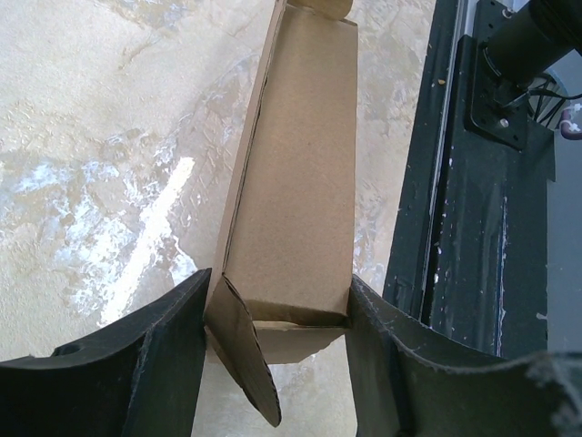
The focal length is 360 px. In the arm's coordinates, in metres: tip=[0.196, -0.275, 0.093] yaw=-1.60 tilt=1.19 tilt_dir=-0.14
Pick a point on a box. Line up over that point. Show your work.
Box: at (282, 272)
Going straight down, the gripper lands at: (277, 280)
Error right in the picture ~ -0.004 m
Error up in the picture ~ -0.002 m
Picture right, in the arm's axes = (cos(yaw), sin(yaw)) = (cos(-1.60), sin(-1.60)) = (-0.029, -1.000)
Picture up, in the arm's axes = (-sin(yaw), cos(yaw)) = (1.000, -0.029)
Move = error right * picture right + error up * picture up = -0.004 * (-0.029, -1.000) + (-0.002) * (1.000, -0.029) = (-0.002, 0.004) m
Goal = tip + move = (0.196, -0.275) + (-0.002, 0.004) = (0.194, -0.271) m
Length of the move = sqrt((-0.002)**2 + 0.004**2) = 0.004 m
Lined up before moving (within 0.02 m)? 0.004 < 0.02, so yes
